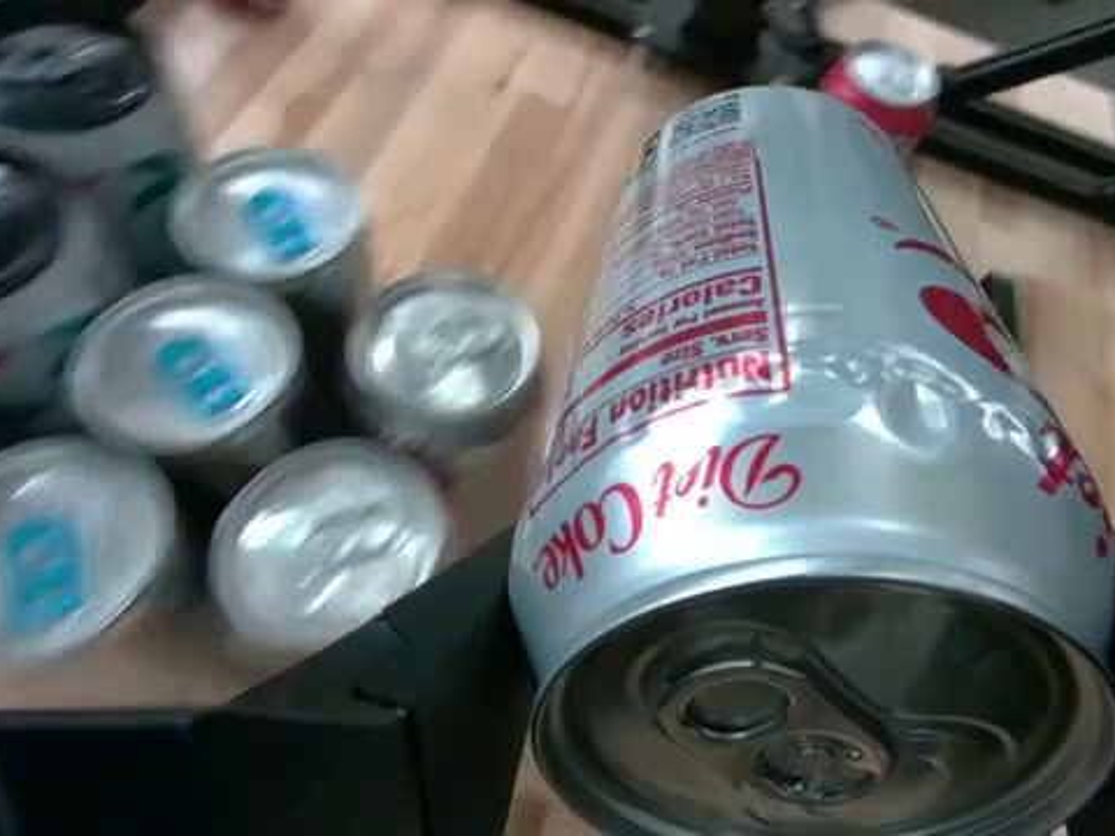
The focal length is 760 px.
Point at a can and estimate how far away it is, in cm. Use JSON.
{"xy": [818, 486], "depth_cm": 6.4}
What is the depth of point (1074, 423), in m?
0.498
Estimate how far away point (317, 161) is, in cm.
24.1
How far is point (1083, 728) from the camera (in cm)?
7.3
